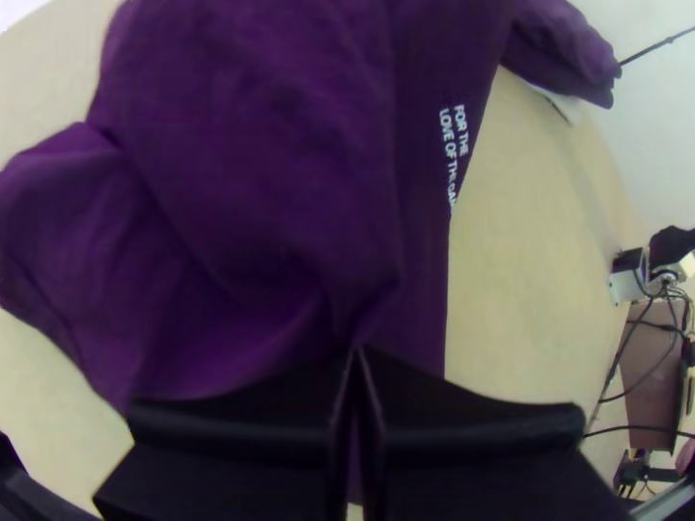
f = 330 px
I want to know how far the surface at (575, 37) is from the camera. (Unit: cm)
28.6 cm.
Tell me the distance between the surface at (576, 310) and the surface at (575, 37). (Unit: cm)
36.3 cm.
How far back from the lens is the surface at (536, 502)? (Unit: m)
0.029 m.
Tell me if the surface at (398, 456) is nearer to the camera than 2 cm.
Nope.
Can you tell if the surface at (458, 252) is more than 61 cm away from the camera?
Nope.
